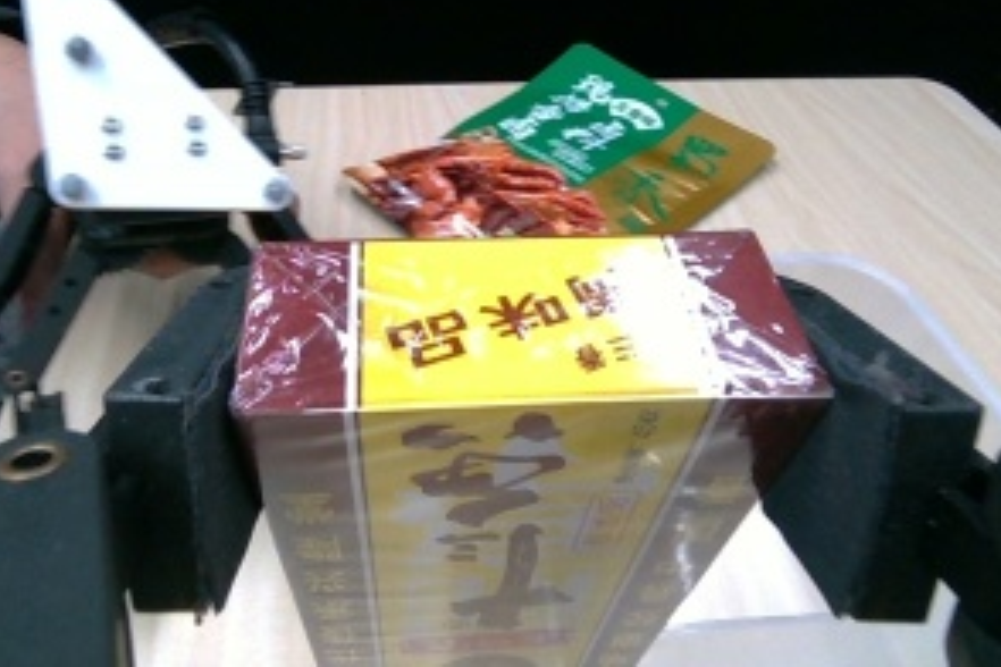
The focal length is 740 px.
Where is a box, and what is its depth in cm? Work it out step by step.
Pixel: (532, 403)
Endpoints: (258, 457), (799, 445)
Size in the image = sqrt((799 - 258)**2 + (457 - 445)**2) = 541 px
True size ~ 5.6 cm
Depth = focal length * true size / size in the image = 740 * 5.6 / 541 = 7.7 cm
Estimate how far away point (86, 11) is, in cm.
18.7
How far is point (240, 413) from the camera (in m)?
0.069
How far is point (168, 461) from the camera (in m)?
0.066
